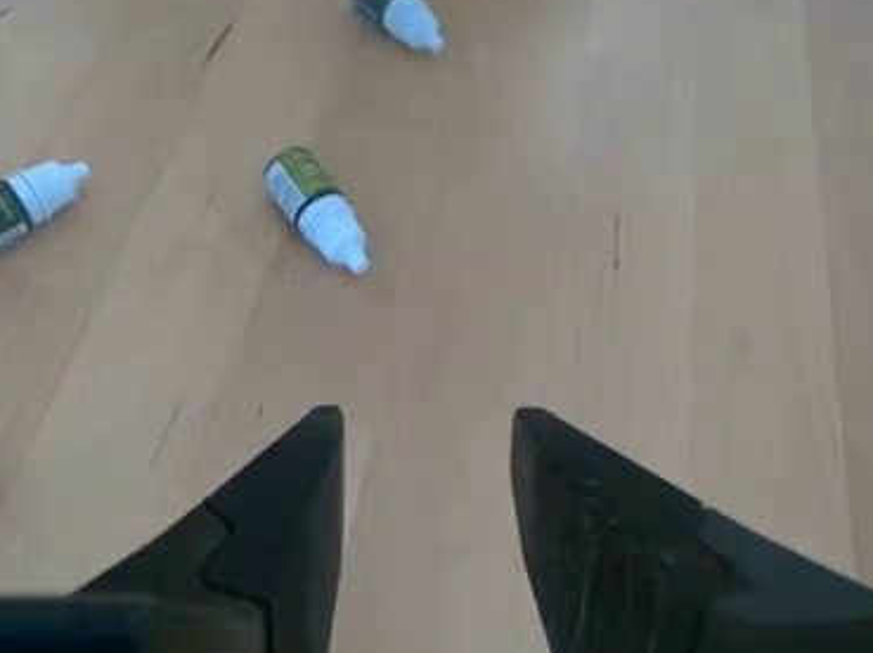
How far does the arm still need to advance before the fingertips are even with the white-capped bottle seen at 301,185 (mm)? I'd say 152 mm.
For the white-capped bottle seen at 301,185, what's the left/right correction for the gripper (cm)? 2.7 cm left.
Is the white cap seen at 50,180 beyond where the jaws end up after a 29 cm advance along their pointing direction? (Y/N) N
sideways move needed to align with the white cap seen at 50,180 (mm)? Estimate: 108 mm left.
